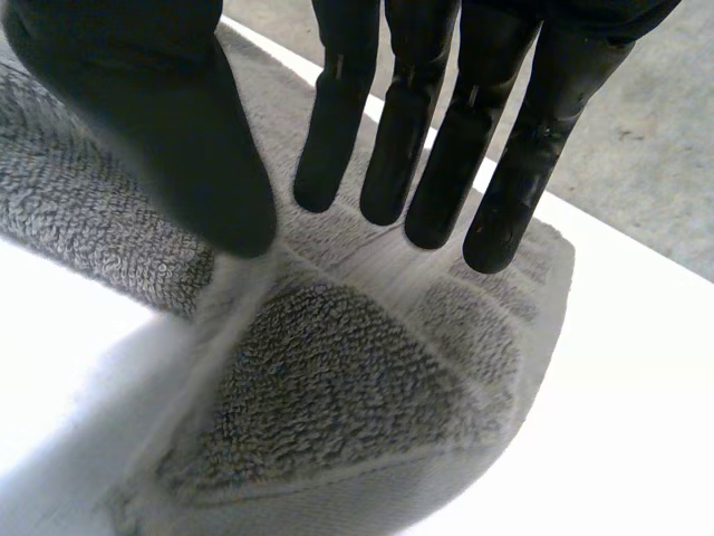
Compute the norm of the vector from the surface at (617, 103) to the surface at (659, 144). That's roughly 7.5 centimeters.
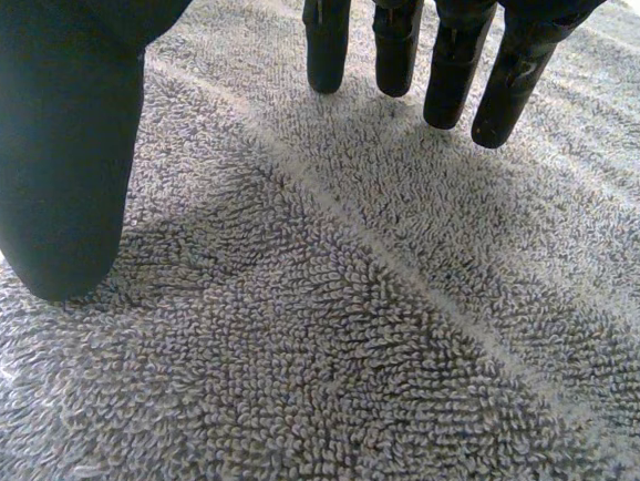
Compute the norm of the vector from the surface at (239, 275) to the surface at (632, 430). That's roughly 9.4 centimeters.
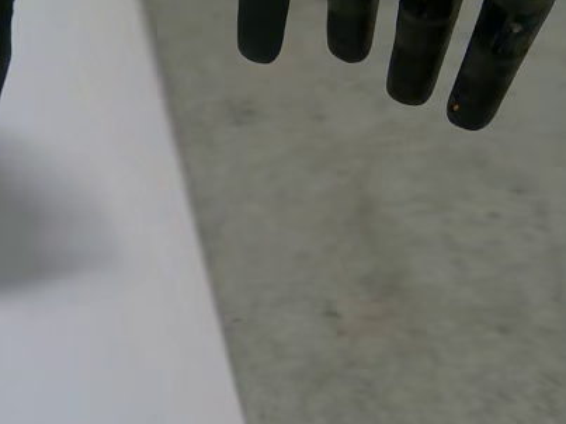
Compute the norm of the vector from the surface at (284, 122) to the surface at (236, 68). That's roughly 6.9 centimeters.
